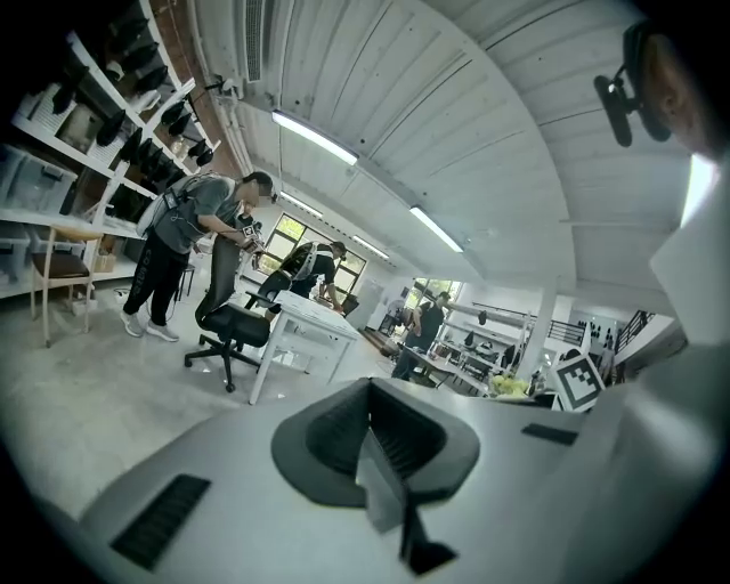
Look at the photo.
Operator: I'm wondering how far the spot at pixel (447, 200) is from the spot at pixel (467, 152). [feet] Roughly is fine. Reply in plain English.
Robot: About 3 feet apart.
Operator: please estimate depth for the spot at pixel (378, 340)
[feet] Roughly is fine. Reply in plain English.
Robot: Estimated at 16 feet.
Operator: what is distance of the spot at pixel (467, 152) to the camera
[feet] Roughly is fine. Reply in plain English.
Robot: 4 feet.
Operator: Guess how far the spot at pixel (374, 210) is from the lens. [feet] Roughly is fine. Reply in plain English.
Robot: I'd say 11 feet.
